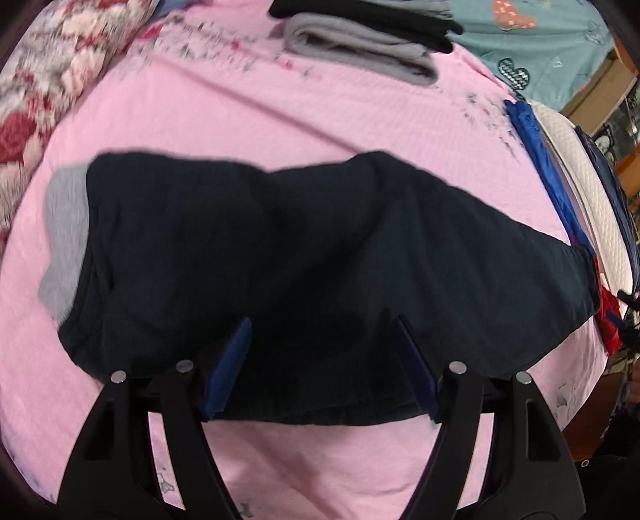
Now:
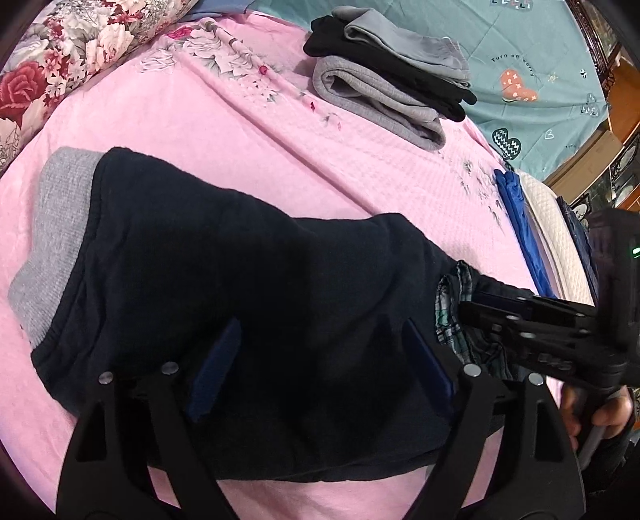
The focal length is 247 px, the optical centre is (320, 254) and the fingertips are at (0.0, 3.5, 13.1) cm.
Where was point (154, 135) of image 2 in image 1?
[141, 131]
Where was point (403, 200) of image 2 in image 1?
[394, 137]
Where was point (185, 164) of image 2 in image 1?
[171, 147]
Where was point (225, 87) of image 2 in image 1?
[199, 70]
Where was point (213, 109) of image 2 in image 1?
[191, 93]
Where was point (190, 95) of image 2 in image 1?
[168, 87]
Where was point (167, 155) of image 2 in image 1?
[154, 144]
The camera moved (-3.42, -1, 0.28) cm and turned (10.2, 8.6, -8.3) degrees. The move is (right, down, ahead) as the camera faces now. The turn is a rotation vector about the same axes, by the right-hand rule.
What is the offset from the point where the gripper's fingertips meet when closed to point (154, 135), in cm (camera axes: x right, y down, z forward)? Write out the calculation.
Match in image 1: (141, 131)
Lens distortion: too large to triangulate
Depth ≈ 15.1 cm
Right of the camera ≈ -13.6 cm
Down from the camera ≈ -9.8 cm
Offset = (right, down, depth) − fingertips = (-13.6, -9.8, 15.1) − (0.0, 3.5, 13.1) = (-13.6, -13.3, 2.0) cm
Between the fingers? no
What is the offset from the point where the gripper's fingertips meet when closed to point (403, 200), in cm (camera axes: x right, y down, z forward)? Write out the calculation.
Match in image 1: (394, 137)
Lens distortion: too large to triangulate
Depth ≈ 25.0 cm
Right of the camera ≈ 8.9 cm
Down from the camera ≈ -5.9 cm
Offset = (right, down, depth) − fingertips = (8.9, -5.9, 25.0) − (0.0, 3.5, 13.1) = (8.9, -9.4, 11.9) cm
Between the fingers? no
